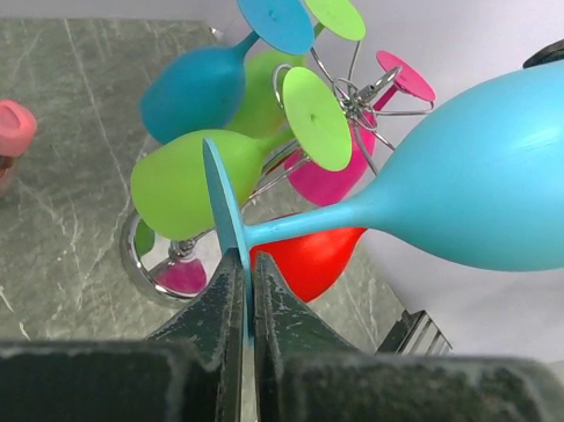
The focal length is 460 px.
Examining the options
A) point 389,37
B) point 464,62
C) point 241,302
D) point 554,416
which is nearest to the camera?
point 554,416

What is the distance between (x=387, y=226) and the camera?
0.171m

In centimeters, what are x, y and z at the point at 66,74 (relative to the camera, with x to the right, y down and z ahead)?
(-30.2, -19.2, 61.5)

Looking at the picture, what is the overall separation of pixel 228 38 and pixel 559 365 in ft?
2.684

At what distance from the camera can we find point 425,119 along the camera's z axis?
0.176 metres

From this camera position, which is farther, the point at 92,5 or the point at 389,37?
the point at 389,37

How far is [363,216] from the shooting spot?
6.70 inches

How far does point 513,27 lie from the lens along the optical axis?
69.6cm

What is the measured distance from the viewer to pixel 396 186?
6.55 inches

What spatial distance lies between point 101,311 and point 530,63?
0.455 m

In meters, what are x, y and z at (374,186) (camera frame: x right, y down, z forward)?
(0.034, -0.009, 0.173)

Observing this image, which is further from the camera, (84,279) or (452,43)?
(452,43)

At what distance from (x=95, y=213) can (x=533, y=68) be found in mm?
493

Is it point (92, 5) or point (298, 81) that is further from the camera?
point (92, 5)

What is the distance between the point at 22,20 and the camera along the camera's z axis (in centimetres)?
60.8

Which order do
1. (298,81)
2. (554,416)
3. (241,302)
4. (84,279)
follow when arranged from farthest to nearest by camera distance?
(84,279), (298,81), (241,302), (554,416)

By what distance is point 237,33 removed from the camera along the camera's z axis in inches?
37.20

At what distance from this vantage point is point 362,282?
0.836m

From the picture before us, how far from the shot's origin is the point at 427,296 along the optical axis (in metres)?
0.909

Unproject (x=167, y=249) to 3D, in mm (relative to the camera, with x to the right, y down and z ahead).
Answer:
(-143, 48, 560)

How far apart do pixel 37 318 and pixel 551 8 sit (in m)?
0.781

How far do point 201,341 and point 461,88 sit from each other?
784mm
